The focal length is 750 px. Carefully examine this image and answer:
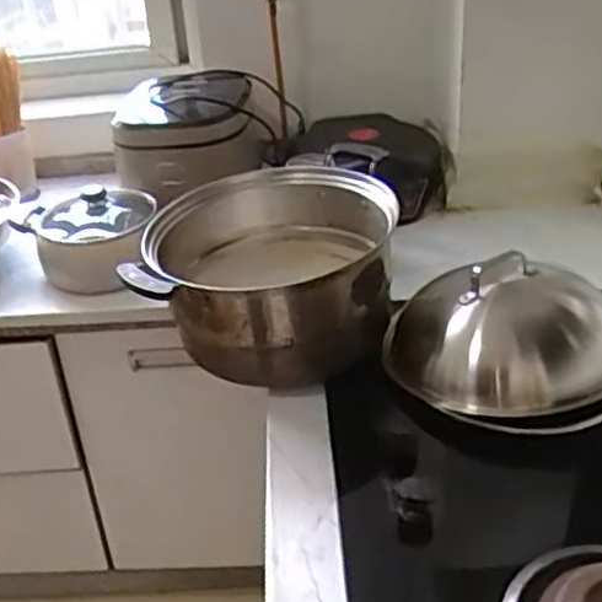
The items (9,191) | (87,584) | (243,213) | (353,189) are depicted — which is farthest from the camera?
(87,584)

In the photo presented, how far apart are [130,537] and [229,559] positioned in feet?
0.637

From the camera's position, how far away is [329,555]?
78.5 cm

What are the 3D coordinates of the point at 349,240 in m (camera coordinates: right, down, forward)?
(0.073, -0.095, 1.175)

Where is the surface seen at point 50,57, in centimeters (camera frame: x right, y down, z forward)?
(-62.2, -60.8, 178.9)

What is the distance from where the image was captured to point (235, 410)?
50.74 inches

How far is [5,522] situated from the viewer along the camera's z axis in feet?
4.777

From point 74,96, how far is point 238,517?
3.277 ft

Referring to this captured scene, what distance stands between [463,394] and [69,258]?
669 mm

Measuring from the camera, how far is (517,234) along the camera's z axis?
4.278 feet

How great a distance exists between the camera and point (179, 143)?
1.364 metres

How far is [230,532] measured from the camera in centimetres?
143.7

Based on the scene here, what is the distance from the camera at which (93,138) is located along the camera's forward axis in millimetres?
1647

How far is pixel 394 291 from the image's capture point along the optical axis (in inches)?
49.71

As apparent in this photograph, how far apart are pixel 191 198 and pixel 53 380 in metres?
0.434

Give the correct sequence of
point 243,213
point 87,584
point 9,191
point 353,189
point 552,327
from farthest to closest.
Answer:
point 87,584 > point 9,191 > point 243,213 > point 353,189 > point 552,327

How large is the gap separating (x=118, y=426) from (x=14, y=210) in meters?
0.454

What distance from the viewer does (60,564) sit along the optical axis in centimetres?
152.3

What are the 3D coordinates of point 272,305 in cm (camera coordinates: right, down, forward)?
(-3.6, 0.4, 91.7)

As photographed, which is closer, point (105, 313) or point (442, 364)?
point (442, 364)

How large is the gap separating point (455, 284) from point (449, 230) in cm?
34.7

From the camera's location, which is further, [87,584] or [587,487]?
[87,584]

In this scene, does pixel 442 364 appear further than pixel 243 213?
No
